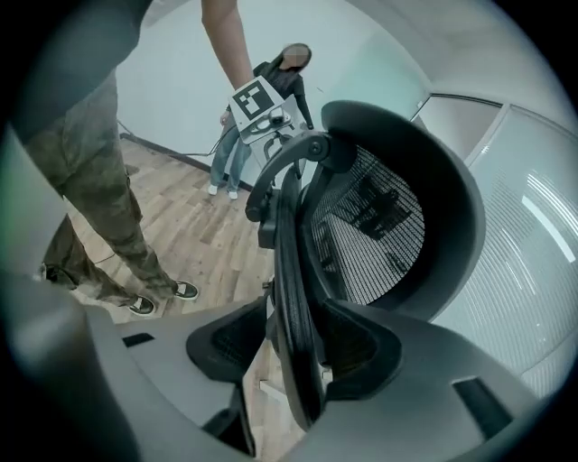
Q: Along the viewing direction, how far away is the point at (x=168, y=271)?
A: Approx. 69 centimeters
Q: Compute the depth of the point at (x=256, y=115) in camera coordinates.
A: Approx. 19 centimeters
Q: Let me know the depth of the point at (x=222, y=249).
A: Approx. 102 centimeters
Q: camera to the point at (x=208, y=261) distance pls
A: Approx. 89 centimeters
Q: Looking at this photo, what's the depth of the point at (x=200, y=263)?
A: Approx. 85 centimeters
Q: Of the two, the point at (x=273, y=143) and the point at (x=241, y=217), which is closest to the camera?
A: The point at (x=273, y=143)
